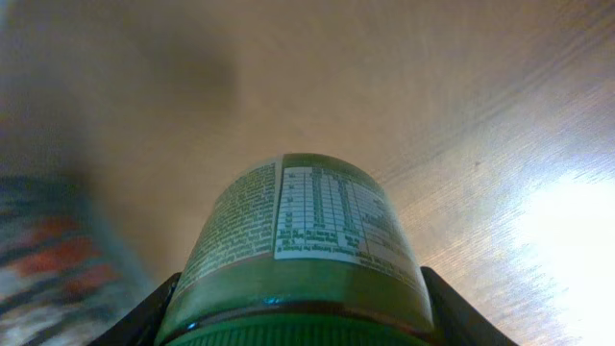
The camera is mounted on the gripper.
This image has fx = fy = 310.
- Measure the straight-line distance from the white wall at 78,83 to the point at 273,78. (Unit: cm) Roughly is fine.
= can't see any white wall
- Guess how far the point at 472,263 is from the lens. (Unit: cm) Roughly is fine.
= 25
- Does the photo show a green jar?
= yes
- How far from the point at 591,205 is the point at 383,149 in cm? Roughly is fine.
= 15
